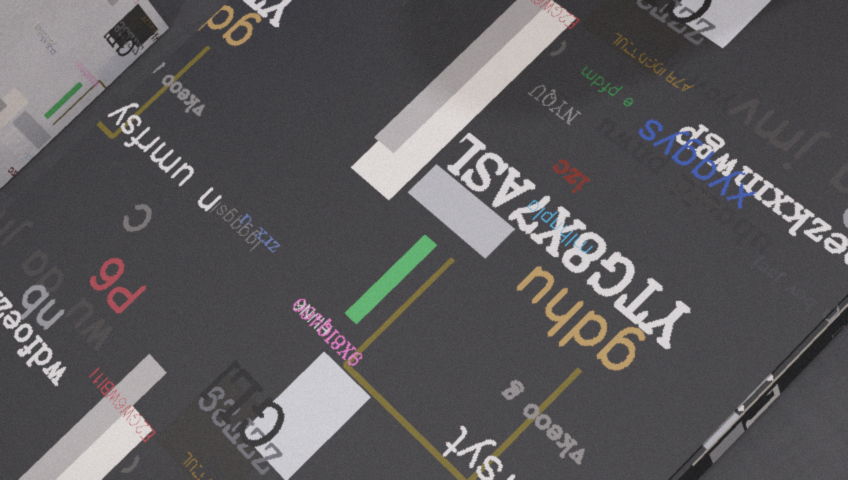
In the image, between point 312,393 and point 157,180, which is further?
point 157,180

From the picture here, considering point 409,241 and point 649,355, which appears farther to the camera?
point 409,241

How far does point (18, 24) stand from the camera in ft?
1.185

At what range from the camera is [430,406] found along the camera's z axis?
31.3 centimetres

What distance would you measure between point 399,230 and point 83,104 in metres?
0.102

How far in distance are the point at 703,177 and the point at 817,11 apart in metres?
0.045

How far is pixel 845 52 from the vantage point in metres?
0.322

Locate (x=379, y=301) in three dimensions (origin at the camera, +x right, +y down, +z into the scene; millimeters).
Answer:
(-9, 13, 328)

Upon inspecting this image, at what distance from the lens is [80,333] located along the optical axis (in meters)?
0.348

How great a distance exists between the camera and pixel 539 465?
0.986 ft

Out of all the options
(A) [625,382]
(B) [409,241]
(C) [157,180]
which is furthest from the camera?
(C) [157,180]

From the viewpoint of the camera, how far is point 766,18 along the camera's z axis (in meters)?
0.332

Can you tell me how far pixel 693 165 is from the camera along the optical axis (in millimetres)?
321

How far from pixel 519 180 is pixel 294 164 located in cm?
5.4

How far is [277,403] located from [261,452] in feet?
0.036

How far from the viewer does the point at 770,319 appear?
0.985 ft

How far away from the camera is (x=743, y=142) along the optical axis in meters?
0.320

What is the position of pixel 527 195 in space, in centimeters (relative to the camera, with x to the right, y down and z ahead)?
(2.2, -0.9, 32.9)

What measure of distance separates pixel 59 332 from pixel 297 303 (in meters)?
0.057

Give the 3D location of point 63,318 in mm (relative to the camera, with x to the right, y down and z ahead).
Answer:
(-82, 18, 351)

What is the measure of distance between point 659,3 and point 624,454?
0.343 ft

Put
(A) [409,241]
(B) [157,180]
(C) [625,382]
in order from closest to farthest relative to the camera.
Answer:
(C) [625,382] → (A) [409,241] → (B) [157,180]
